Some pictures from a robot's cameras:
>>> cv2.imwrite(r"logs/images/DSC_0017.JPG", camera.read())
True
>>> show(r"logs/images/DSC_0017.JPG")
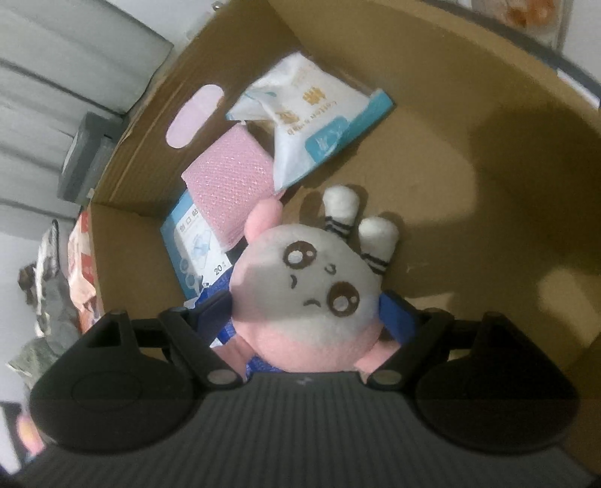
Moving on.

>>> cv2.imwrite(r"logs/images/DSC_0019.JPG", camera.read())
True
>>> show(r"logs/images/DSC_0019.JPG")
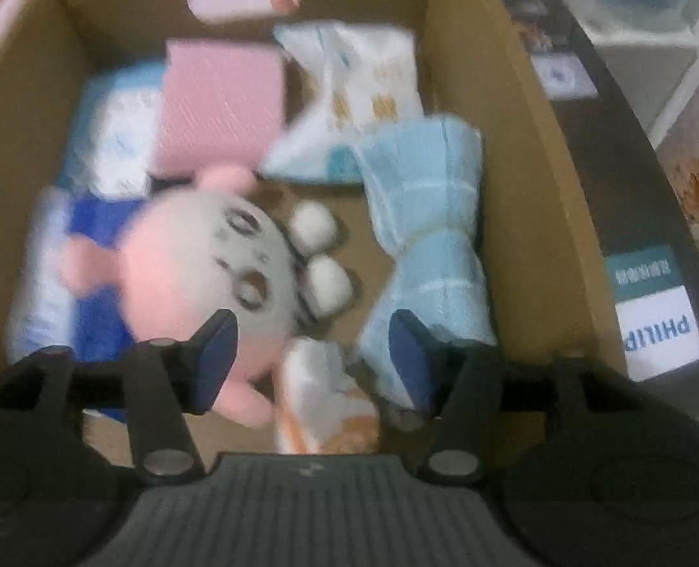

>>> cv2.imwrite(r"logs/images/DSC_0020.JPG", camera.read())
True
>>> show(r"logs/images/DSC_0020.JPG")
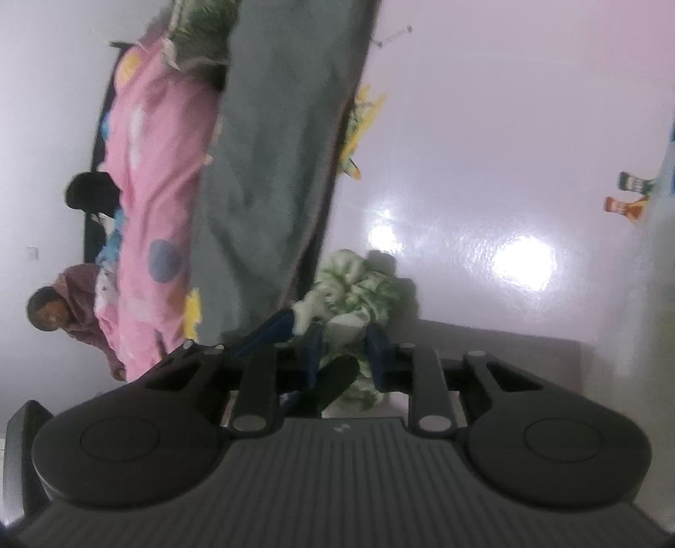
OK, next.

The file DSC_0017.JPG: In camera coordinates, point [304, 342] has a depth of 106 millimetres.
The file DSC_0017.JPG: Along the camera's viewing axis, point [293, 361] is 108 millimetres out.
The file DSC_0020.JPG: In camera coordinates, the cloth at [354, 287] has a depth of 149 millimetres.
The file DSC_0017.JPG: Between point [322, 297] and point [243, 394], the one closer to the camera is point [243, 394].
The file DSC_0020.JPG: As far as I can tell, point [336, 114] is 187 millimetres from the camera.
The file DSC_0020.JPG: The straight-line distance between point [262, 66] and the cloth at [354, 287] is 179 millimetres.
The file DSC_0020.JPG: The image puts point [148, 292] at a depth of 366 millimetres.
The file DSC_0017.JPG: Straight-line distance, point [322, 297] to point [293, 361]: 30 millimetres.
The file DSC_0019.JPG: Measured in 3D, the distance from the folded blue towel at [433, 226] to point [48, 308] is 193 millimetres.
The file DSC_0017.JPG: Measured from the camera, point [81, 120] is 1472 millimetres away.
